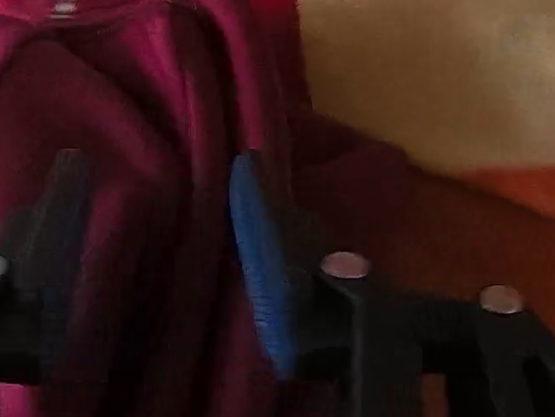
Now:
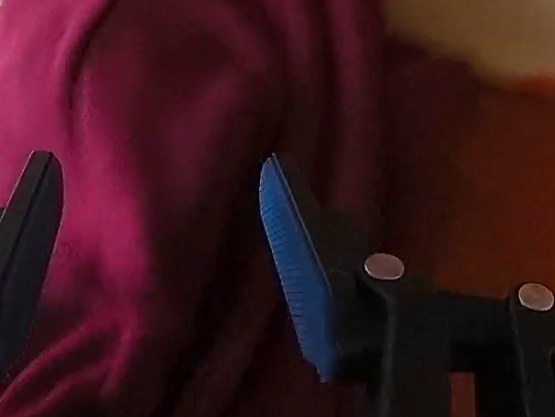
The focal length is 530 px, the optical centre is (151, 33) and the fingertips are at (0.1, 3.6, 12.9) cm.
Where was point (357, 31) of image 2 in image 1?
[263, 116]
